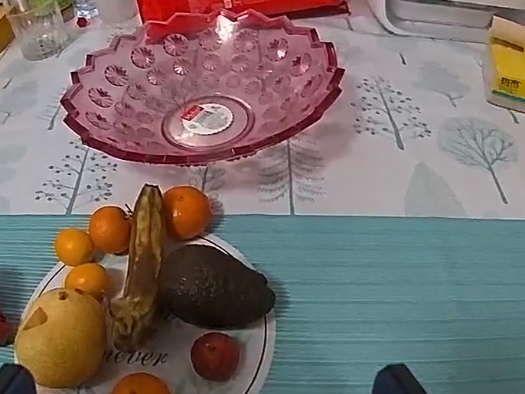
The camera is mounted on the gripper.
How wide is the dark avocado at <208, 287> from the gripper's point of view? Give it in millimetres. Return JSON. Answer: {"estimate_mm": 54}
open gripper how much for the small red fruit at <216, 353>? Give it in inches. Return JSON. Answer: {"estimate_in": 1.3}
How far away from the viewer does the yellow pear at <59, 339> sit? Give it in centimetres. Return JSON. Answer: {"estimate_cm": 29.2}
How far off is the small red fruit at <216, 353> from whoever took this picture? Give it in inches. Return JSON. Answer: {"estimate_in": 11.9}
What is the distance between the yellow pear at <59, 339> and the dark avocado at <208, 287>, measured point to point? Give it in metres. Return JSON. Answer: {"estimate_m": 0.106}
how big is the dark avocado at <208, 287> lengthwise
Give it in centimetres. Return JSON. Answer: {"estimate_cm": 7.9}
